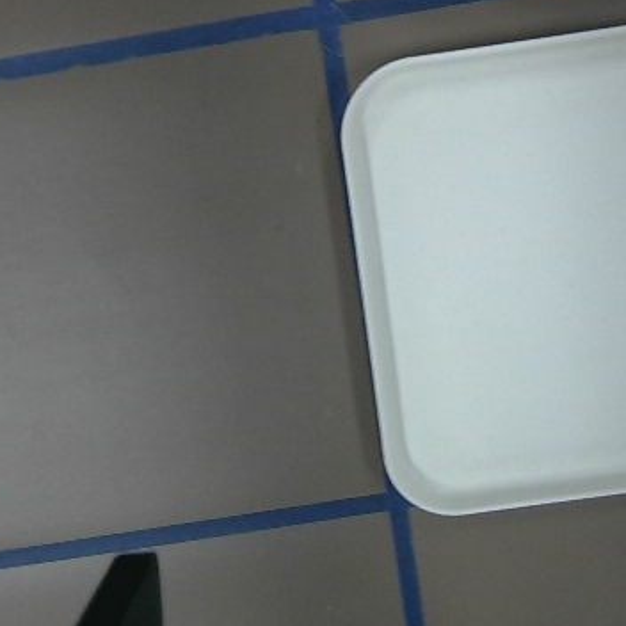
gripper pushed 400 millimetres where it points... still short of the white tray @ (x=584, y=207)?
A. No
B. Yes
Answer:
A
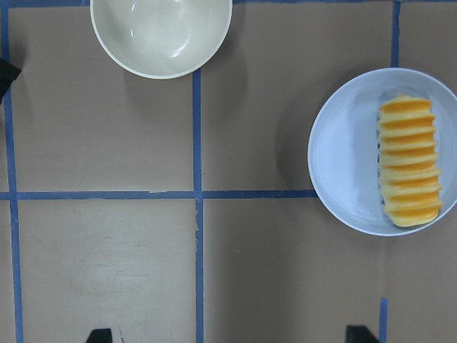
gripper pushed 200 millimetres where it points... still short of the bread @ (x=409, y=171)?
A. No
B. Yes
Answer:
B
